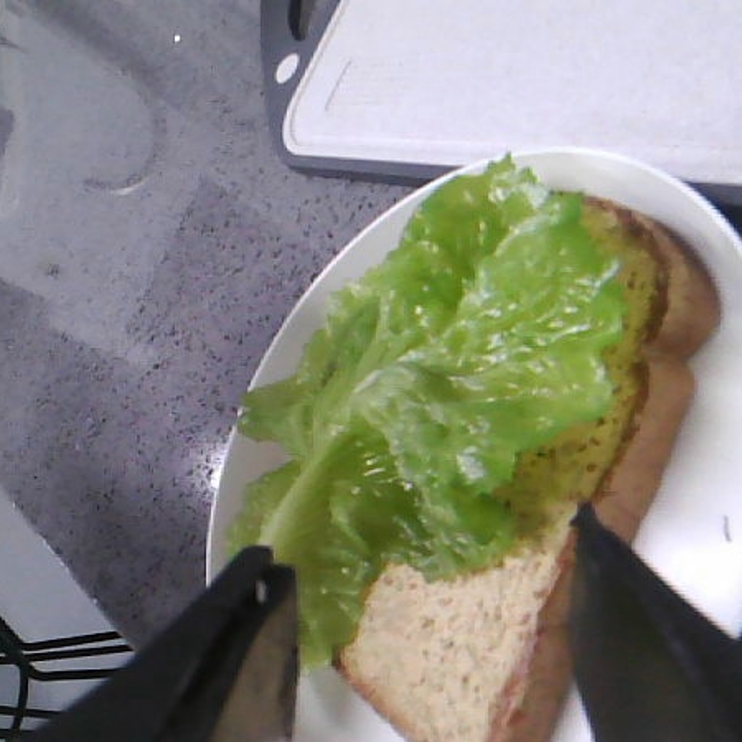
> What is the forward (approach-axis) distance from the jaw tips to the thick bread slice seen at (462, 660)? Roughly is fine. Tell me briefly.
The thick bread slice seen at (462, 660) is 5 cm ahead.
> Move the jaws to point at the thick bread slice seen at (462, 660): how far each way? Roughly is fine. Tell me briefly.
I'd say 1 cm to the right and 6 cm down.
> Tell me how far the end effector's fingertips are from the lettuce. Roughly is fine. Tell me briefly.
Around 9 cm, I'd say.
